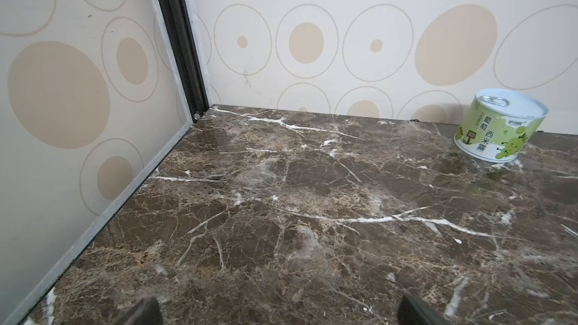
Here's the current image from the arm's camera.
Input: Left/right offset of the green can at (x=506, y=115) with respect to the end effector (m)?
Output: 0.271 m to the right
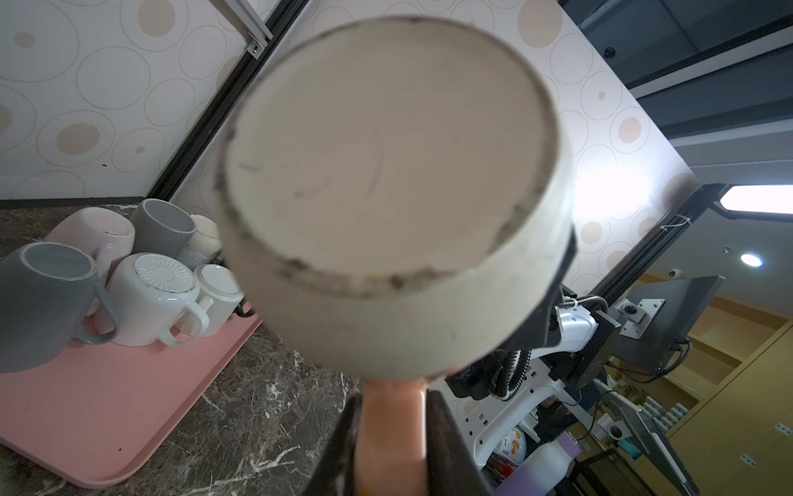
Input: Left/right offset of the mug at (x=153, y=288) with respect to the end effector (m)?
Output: 0.294 m to the left
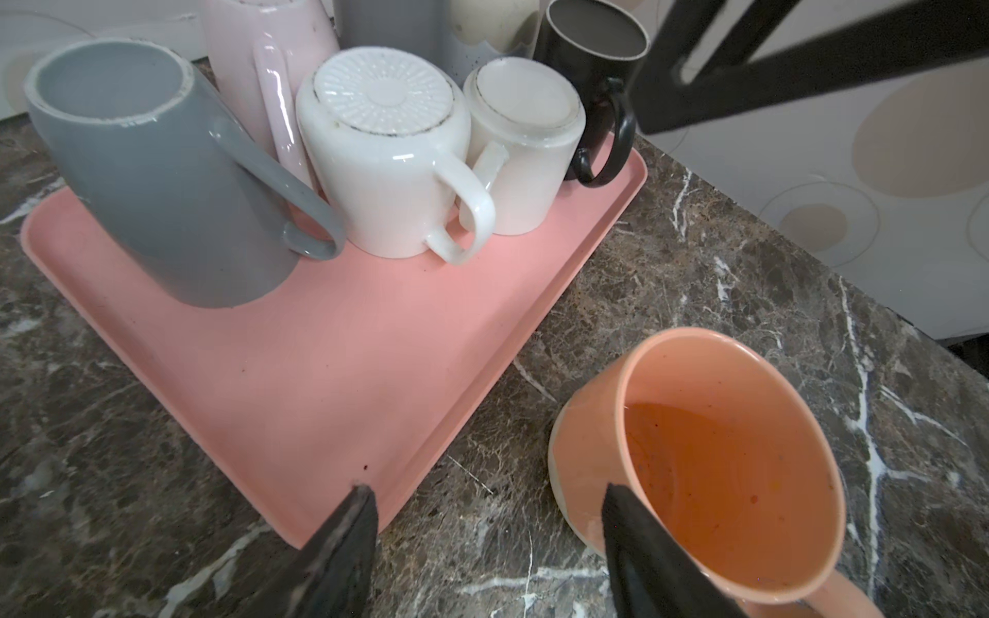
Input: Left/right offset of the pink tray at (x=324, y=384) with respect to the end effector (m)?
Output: 0.092 m to the left
